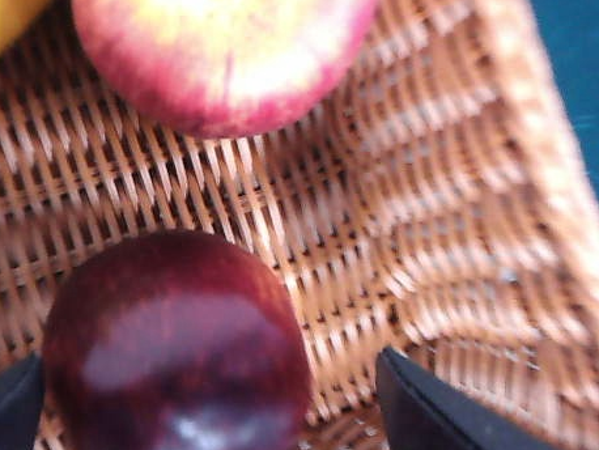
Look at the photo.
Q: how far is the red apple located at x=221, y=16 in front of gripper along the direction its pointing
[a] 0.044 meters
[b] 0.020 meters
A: b
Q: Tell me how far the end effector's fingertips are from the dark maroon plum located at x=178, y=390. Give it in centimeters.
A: 1.0 centimeters
